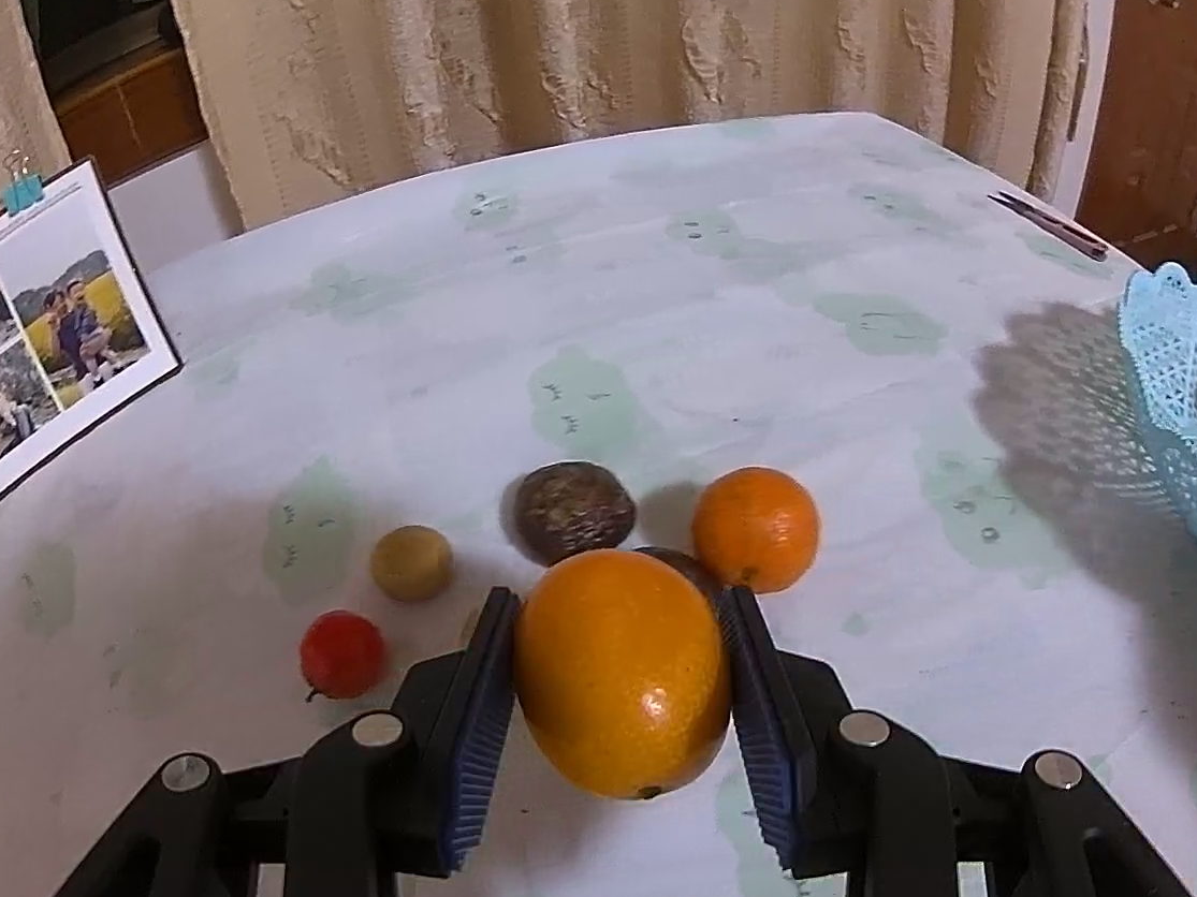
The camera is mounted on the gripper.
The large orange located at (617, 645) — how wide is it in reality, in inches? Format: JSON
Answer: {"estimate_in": 1.4}
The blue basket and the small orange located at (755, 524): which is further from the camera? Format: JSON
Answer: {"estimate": "blue basket"}
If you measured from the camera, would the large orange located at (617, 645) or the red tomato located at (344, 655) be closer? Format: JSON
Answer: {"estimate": "large orange"}
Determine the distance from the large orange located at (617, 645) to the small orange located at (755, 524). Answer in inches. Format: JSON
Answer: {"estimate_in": 3.8}
